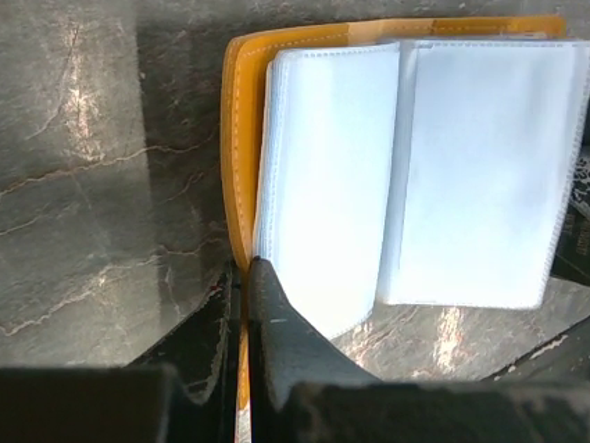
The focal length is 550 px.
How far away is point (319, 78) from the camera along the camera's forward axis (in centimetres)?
14.1

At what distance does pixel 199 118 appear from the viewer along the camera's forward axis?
0.490ft

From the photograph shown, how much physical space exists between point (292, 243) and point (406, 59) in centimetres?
6.7

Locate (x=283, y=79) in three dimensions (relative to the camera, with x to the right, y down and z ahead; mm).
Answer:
(-3, -35, 132)

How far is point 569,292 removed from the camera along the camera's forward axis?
0.353 m

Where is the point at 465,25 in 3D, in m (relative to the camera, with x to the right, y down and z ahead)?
(0.058, -0.067, 0.187)

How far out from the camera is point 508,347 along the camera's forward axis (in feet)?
1.064

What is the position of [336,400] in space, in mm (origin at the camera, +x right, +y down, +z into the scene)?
(2, 11, 33)

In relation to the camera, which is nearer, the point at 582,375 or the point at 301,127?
the point at 301,127

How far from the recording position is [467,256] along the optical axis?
194 mm

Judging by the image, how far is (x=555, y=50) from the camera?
0.557 feet

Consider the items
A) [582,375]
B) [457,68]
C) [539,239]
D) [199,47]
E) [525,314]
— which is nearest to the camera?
[199,47]

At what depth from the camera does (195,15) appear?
0.138m

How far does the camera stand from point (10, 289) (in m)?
0.132

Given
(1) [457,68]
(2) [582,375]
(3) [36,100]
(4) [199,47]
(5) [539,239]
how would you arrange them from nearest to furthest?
(3) [36,100] → (4) [199,47] → (1) [457,68] → (5) [539,239] → (2) [582,375]

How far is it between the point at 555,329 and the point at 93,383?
37.7 cm

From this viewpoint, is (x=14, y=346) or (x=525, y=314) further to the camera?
(x=525, y=314)

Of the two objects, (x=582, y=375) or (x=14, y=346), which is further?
(x=582, y=375)

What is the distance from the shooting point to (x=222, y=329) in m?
0.096

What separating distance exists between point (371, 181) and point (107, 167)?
0.080m

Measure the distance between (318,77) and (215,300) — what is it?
0.064 meters

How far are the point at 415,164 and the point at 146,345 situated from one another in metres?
0.102

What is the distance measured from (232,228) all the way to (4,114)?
0.199 feet
